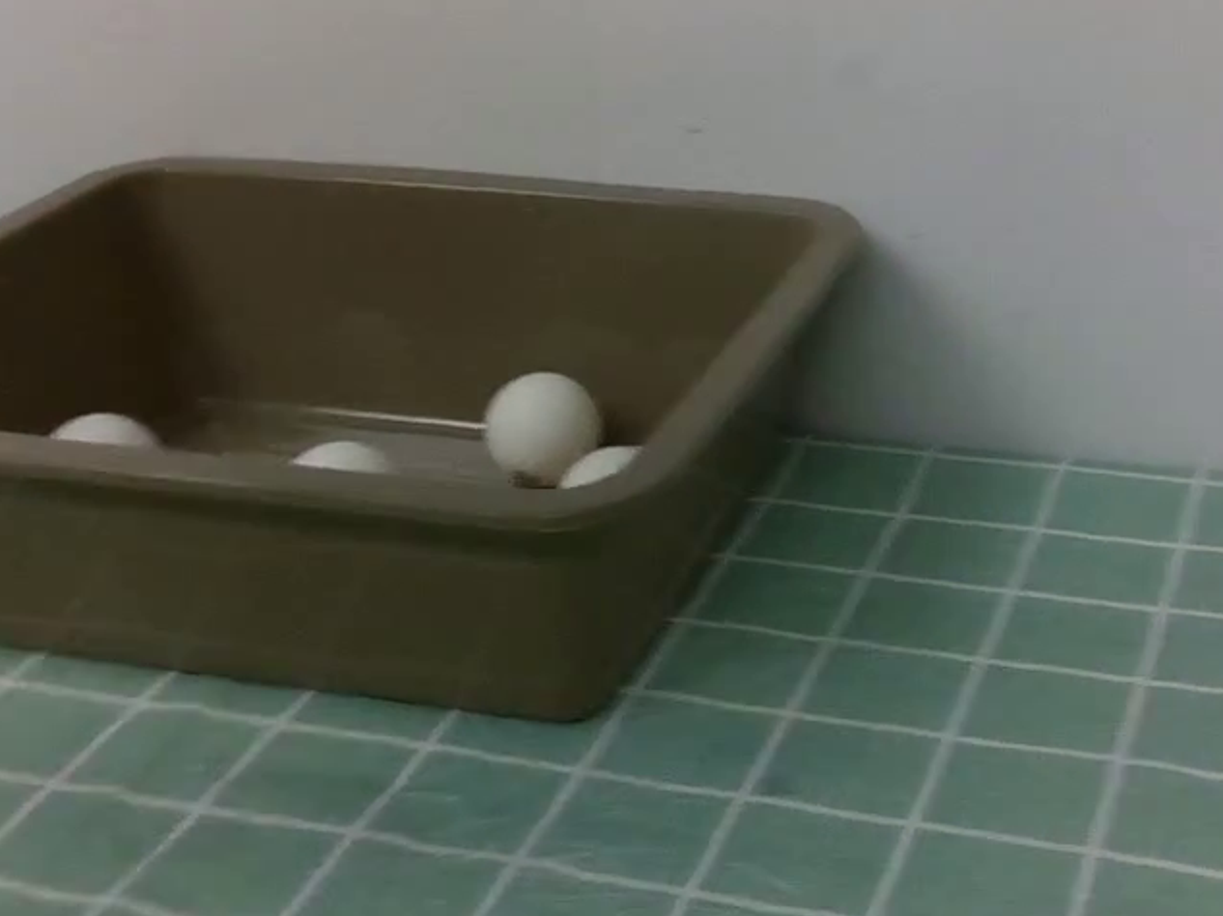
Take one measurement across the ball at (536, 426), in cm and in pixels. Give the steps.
Actual size ≈ 3.9 cm
Edges: (497, 464), (580, 386)
Apparent size = √((580 - 497)² + (464 - 386)²) = 114 px
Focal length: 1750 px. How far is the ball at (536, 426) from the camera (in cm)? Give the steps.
Depth = focal length · actual size / apparent size = 1750 · 3.9 / 114 = 59.9 cm
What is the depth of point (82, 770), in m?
0.497
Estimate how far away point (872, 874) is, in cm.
44.5
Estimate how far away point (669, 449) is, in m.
0.451
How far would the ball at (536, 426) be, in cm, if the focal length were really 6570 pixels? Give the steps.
Depth = focal length · actual size / apparent size = 6570 · 3.9 / 114 = 224.8 cm
